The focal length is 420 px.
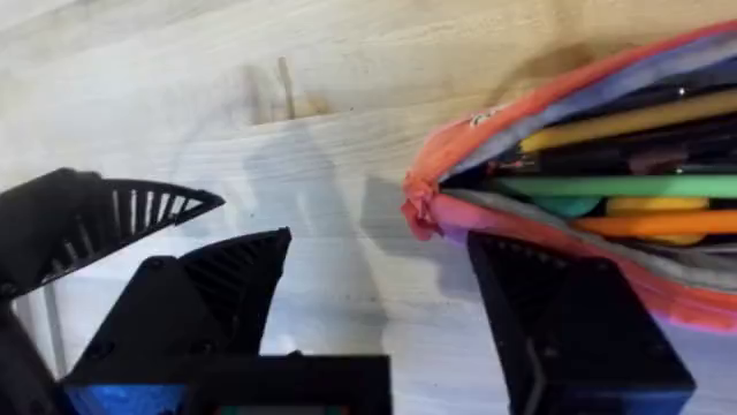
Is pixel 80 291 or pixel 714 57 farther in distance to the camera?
pixel 80 291

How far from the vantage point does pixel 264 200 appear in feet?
1.126

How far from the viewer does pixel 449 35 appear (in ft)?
0.842

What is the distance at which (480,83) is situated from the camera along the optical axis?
25.4 cm

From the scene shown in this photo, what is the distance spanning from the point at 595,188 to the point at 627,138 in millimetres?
26

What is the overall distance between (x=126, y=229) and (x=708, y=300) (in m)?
0.250

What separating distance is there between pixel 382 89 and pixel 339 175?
0.070 metres

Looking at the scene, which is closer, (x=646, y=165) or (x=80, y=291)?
(x=646, y=165)

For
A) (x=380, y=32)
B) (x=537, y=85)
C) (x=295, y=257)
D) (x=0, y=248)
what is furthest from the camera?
(x=295, y=257)

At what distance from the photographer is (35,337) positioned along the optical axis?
538mm

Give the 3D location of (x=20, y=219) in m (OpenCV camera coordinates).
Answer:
(-0.144, 0.007, 0.172)

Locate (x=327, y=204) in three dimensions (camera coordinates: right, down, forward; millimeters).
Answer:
(-35, 2, 318)

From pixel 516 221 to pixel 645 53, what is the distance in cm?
8.7

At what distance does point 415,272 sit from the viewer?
0.976 ft

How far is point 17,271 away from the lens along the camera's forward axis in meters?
0.172

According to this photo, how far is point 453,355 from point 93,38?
1.392 ft

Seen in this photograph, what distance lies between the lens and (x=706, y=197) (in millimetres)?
186

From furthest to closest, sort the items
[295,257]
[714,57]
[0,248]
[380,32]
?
[295,257], [380,32], [0,248], [714,57]

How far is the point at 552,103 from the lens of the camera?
185 millimetres

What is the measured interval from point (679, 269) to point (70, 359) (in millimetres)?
634

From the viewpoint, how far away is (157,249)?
0.414m

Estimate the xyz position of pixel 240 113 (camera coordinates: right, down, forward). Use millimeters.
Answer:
(-107, -70, 337)

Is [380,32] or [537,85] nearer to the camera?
[537,85]
